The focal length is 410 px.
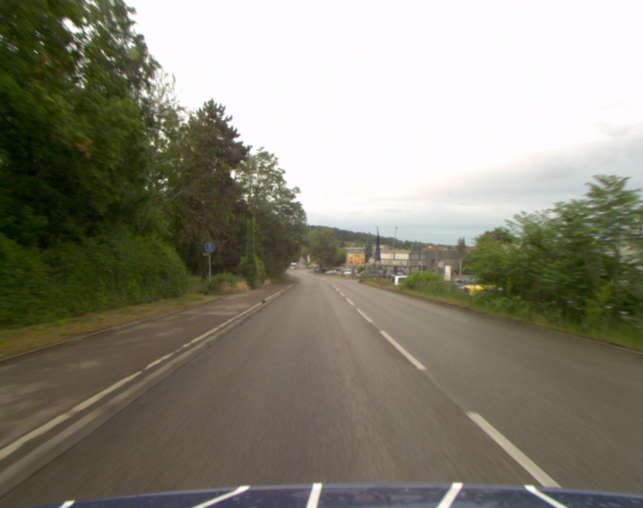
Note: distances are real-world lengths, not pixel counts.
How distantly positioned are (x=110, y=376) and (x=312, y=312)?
10463 millimetres

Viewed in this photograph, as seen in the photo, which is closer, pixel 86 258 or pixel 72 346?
pixel 72 346

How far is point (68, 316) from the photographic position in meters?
10.7

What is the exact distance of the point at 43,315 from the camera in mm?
9777

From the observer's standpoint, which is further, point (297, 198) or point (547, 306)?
point (297, 198)

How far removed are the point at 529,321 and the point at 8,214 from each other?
14.0 m

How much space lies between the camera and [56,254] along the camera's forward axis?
1091cm

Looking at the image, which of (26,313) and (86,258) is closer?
(26,313)

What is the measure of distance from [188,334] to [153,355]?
8.20 ft

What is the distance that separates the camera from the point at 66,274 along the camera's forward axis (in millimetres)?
10670

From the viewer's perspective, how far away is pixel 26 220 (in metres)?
10.1

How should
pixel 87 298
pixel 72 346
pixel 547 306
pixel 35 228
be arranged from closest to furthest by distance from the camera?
pixel 72 346 → pixel 35 228 → pixel 87 298 → pixel 547 306

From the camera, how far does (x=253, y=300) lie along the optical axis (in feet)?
67.3

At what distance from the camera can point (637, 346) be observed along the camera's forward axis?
7.33 metres

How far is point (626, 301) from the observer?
8922 millimetres

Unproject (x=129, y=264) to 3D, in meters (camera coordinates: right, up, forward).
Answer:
(-6.50, -0.36, 13.87)

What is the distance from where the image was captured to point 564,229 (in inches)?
404

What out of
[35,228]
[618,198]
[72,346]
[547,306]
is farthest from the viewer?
[547,306]

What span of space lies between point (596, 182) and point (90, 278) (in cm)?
1313

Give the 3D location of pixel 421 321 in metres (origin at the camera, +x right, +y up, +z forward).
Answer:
(3.21, -2.19, 13.31)

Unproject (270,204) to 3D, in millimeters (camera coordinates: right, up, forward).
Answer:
(-5749, 5346, 46451)

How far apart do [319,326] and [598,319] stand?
6.80m

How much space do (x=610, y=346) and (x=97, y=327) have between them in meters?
11.4
